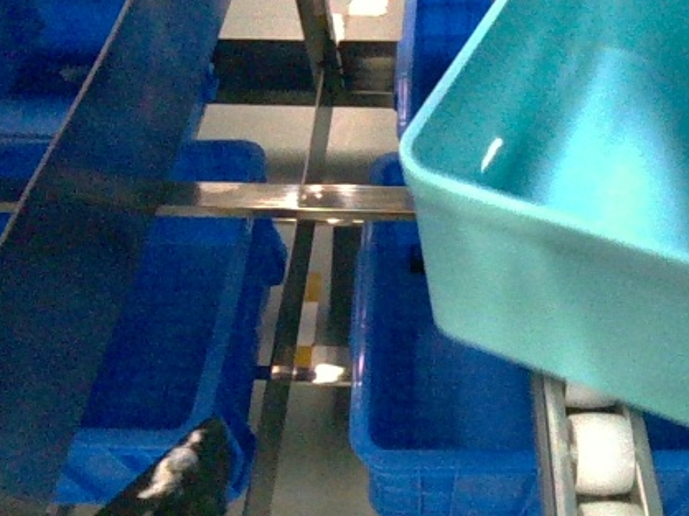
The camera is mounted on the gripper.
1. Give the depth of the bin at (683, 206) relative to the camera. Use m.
0.352 m
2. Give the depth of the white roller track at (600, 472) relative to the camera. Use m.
0.246 m
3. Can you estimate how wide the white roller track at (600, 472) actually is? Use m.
0.023 m
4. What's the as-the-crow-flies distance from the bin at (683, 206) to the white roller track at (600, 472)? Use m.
0.169 m
